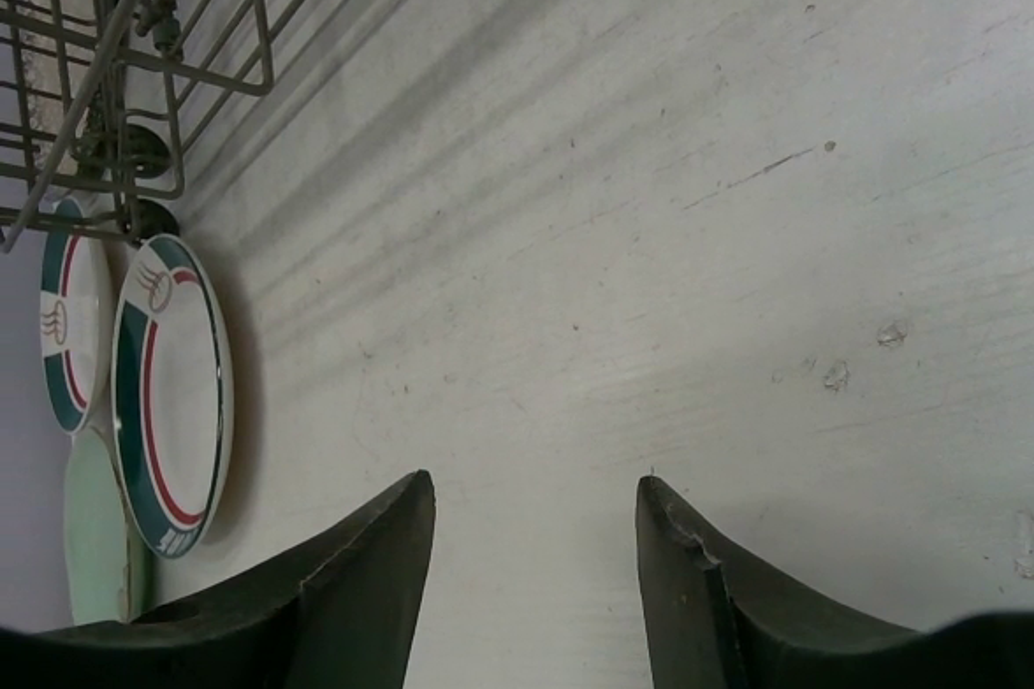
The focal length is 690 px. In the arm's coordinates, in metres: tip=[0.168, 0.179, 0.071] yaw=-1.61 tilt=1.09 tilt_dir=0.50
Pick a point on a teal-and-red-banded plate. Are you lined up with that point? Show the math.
Teal-and-red-banded plate: at (173, 394)
Where the gripper would land if it went straight down: (691, 475)
Error right in the image ≈ -0.402 m
Error up in the image ≈ 0.021 m
Image right, in the arm's axes = (cos(yaw), sin(yaw)) = (cos(-1.61), sin(-1.61)) = (-0.039, -0.999)
Image up, in the arm's axes = (-sin(yaw), cos(yaw)) = (0.999, -0.039)
Move = error right · image right + error up · image up = -0.402 · (-0.039, -0.999) + 0.021 · (0.999, -0.039) = (0.037, 0.401) m
Target = tip + move = (0.168, 0.179) + (0.037, 0.401) = (0.205, 0.580) m
Distance to move = √(0.037² + 0.401²) = 0.403 m
Lined up (within 0.02 m)? 0.403 ≥ 0.02, so no
